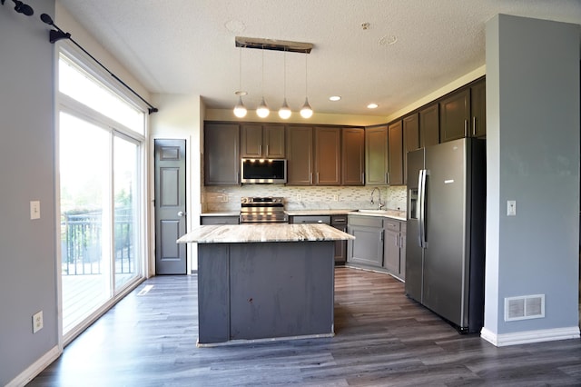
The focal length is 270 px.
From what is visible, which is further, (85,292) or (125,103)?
(125,103)

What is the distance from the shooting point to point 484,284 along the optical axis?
2.41m

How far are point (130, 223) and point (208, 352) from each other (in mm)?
2302

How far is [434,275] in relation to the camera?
2.71 meters

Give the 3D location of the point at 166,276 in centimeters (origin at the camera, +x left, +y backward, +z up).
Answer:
(185, -396, -124)

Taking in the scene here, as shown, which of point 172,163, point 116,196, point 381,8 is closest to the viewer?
point 381,8

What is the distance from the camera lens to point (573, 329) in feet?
7.61

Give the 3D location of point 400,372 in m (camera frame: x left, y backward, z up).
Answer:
(-0.77, -1.86, -1.26)

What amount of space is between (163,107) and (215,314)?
316 centimetres

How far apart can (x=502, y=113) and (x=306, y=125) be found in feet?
9.57

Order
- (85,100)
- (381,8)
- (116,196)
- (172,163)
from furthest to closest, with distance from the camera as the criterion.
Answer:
(172,163)
(116,196)
(85,100)
(381,8)

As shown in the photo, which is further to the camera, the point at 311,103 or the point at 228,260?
the point at 311,103

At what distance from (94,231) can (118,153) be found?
37.5 inches

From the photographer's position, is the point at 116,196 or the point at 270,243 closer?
the point at 270,243

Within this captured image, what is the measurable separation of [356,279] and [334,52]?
2.96 m

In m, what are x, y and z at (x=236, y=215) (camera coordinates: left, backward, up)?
(0.83, -4.11, -0.34)

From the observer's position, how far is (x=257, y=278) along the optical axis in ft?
7.34

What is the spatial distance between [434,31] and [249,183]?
10.6 ft

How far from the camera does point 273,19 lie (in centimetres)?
225

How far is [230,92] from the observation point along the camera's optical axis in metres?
3.87

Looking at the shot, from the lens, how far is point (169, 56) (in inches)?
113

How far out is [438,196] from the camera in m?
2.64

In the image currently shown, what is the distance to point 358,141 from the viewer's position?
15.8 ft
